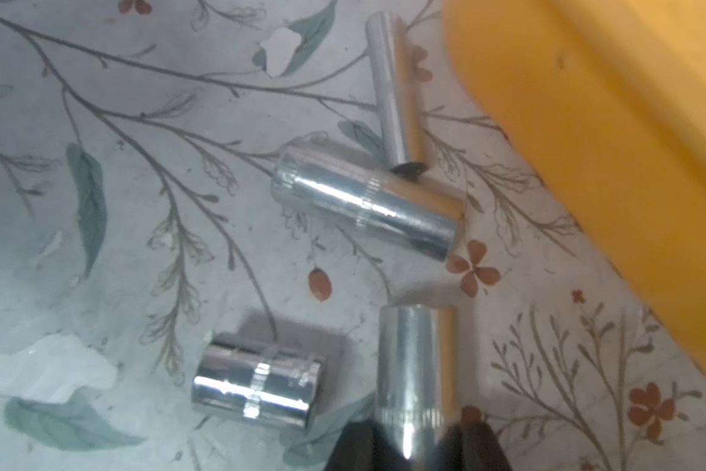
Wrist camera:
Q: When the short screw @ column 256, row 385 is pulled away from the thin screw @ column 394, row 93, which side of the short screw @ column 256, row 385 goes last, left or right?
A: right
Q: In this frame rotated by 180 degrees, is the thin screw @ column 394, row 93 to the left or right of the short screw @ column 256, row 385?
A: left
